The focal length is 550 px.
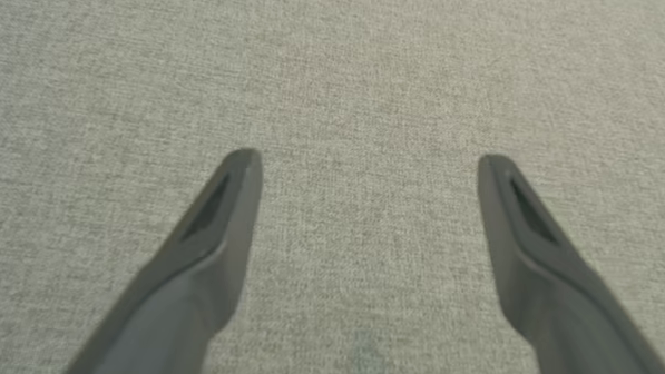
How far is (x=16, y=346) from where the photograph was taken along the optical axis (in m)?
0.13

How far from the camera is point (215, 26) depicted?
0.642ft

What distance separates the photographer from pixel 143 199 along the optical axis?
0.15 metres

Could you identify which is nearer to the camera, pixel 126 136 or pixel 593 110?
pixel 126 136

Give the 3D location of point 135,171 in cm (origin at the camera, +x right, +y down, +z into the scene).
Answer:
(-5.5, -0.4, 15.6)

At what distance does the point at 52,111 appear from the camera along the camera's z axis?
160 mm

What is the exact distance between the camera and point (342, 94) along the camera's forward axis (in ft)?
0.63

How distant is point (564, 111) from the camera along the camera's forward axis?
0.22 metres

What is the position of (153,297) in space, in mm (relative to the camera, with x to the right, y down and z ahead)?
(-25, 15, 78)

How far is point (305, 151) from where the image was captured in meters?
0.17

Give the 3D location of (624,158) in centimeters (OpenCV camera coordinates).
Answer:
(11.4, -1.1, 20.8)

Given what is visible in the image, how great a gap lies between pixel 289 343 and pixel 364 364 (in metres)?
0.02

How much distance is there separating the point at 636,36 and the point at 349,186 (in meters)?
0.20

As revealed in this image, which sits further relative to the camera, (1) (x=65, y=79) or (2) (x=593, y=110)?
(2) (x=593, y=110)

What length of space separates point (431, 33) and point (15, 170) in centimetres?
16.0

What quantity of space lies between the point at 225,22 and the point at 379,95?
63 millimetres

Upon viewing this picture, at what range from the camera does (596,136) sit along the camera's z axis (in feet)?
0.69

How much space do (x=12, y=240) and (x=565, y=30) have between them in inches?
9.44

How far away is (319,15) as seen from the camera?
215 millimetres

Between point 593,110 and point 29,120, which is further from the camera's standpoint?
point 593,110

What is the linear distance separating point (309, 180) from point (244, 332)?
0.05 meters
